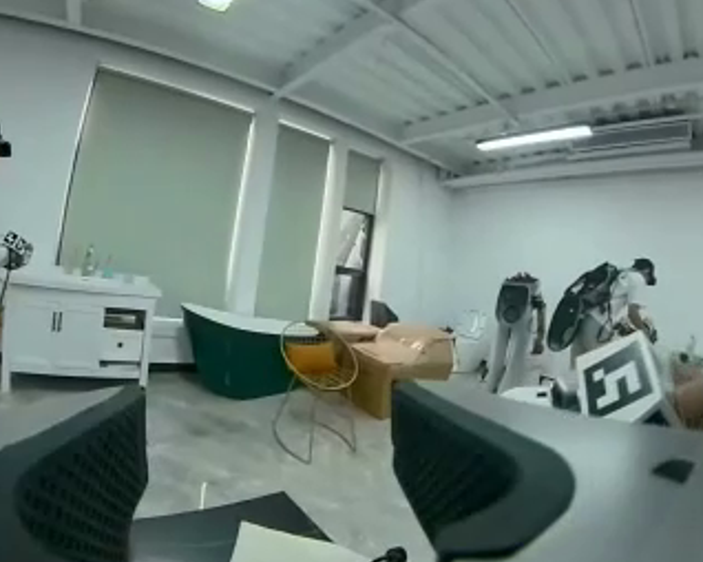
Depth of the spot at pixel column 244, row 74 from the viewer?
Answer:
Somewhere near 2.45 m.
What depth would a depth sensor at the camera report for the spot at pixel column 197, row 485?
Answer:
I'd say 1.41 m.
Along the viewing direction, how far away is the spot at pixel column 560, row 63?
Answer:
The spot at pixel column 560, row 63 sits about 2.26 m away.
